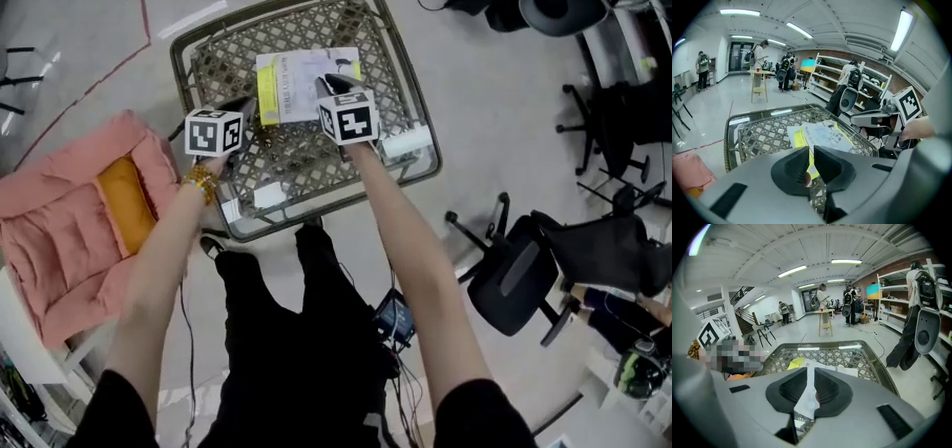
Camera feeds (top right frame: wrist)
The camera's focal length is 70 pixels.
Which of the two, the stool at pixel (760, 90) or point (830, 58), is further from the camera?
point (830, 58)
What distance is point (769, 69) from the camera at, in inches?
137.9 in
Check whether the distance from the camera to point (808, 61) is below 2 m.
no
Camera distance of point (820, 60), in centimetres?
249.2 cm
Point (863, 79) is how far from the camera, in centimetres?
172.4 cm
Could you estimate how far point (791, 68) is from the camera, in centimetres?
210.8 cm
